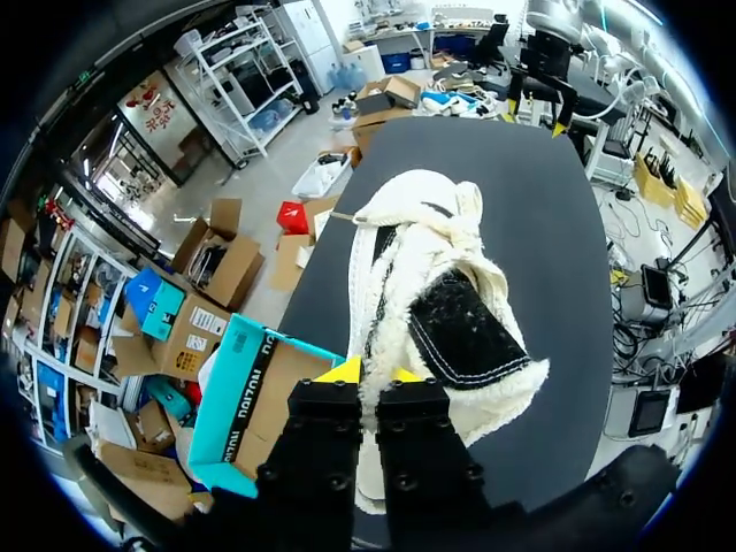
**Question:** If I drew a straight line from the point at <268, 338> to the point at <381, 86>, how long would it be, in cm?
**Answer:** 163.5 cm

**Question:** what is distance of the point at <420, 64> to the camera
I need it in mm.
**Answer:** 2837 mm

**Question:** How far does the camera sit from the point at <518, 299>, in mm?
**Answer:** 381 mm

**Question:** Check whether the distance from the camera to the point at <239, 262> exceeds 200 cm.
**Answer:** no

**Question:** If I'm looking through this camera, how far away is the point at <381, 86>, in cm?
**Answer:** 129.2 cm

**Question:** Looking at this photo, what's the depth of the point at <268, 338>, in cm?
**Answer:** 43.8 cm

